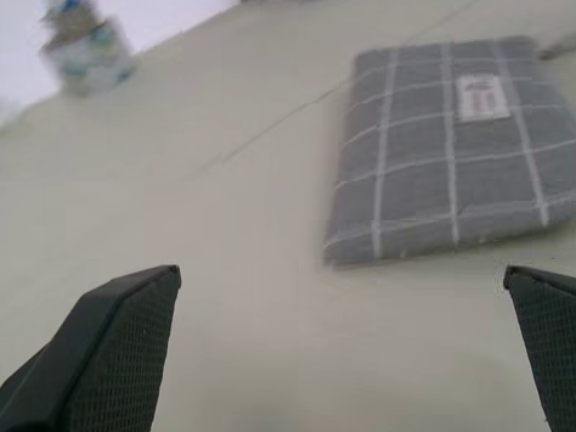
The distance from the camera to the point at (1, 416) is 0.06 meters.
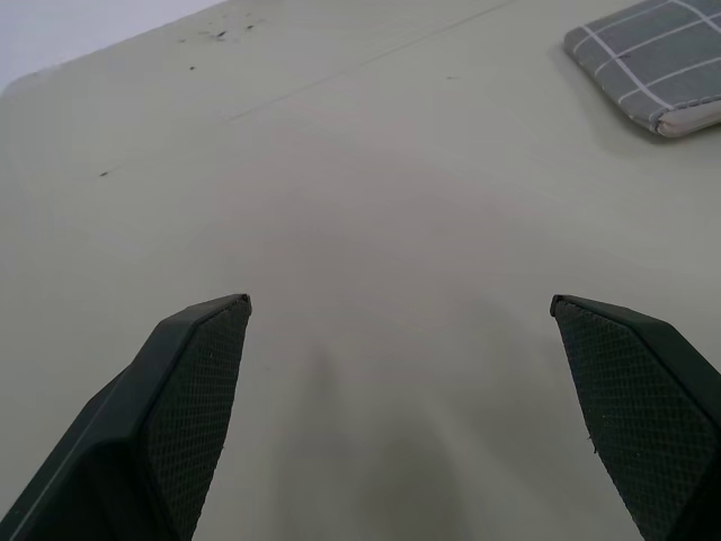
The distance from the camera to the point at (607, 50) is 0.22 meters.
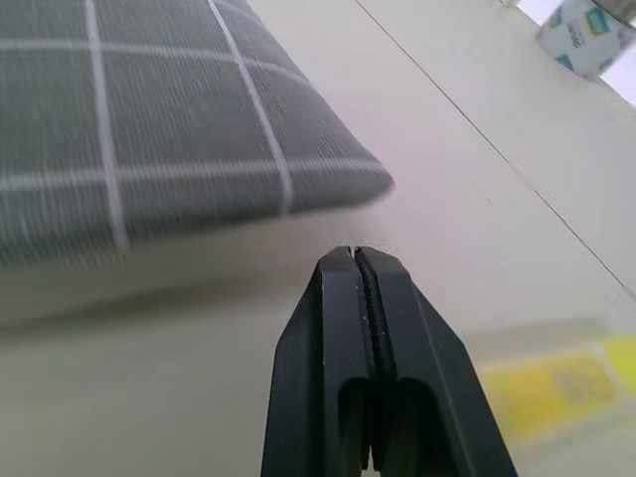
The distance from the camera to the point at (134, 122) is 0.08 meters.
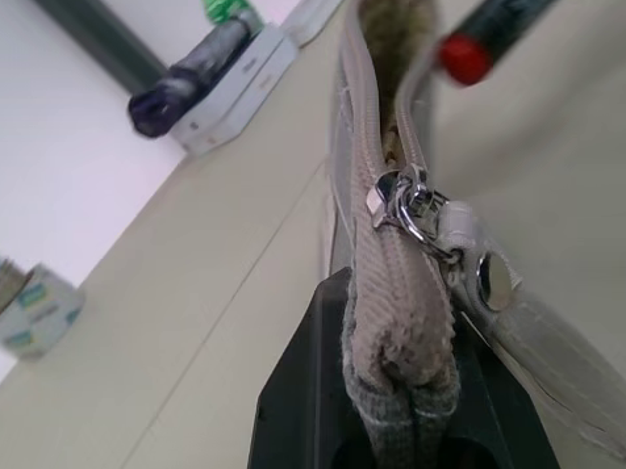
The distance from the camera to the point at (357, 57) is 0.11 meters.
